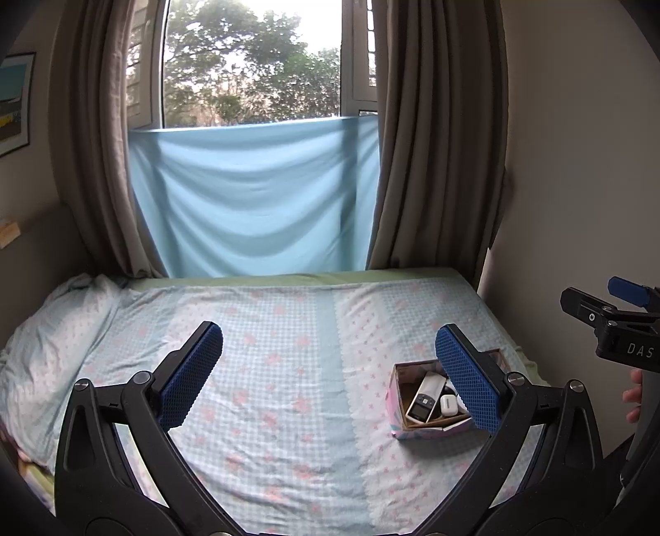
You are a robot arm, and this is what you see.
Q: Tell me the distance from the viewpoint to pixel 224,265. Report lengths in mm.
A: 1222
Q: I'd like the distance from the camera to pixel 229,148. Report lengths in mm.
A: 1010
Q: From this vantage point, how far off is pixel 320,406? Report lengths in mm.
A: 589
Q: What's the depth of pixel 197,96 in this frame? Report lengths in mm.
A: 930
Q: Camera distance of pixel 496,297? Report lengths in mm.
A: 1005
